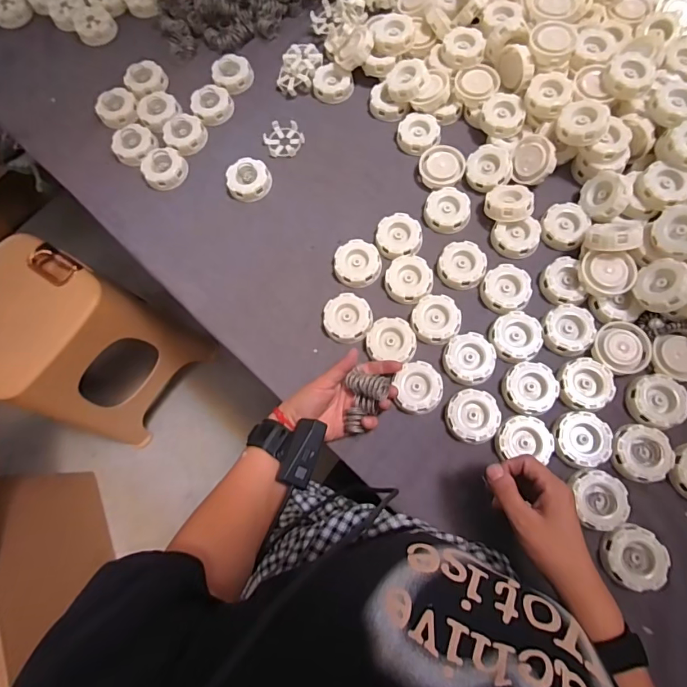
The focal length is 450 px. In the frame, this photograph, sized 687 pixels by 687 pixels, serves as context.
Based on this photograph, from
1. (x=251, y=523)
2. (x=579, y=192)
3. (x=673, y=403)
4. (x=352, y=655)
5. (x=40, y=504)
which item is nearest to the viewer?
(x=352, y=655)

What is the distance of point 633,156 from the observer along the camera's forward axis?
57.8cm

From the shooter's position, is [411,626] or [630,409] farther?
[630,409]

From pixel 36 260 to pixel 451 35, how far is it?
34.68 inches

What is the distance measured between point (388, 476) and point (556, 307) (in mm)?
292

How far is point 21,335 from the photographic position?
0.90 meters

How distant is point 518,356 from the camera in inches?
21.15

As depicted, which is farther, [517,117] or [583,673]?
[517,117]

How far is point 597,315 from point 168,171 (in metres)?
0.63

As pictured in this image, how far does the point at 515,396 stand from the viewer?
0.53m

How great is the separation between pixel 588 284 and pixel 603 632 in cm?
36.7

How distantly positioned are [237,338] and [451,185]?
0.36 m

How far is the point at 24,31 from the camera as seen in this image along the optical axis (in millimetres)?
804

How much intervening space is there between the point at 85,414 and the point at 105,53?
0.72 metres

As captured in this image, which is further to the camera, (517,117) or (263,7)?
(263,7)

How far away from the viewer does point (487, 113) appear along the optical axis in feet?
2.01

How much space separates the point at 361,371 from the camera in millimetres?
543

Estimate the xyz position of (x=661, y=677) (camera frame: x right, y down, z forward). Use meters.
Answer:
(0.325, 0.338, 0.454)

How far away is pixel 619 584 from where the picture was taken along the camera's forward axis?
47.1 centimetres

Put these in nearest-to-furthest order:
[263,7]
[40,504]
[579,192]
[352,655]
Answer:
[352,655]
[579,192]
[263,7]
[40,504]

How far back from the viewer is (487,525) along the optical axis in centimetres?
50.6

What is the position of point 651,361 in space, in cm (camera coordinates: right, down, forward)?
(37.6, 2.0, 52.5)

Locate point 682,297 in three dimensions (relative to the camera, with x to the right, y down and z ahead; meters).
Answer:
(0.384, -0.054, 0.484)
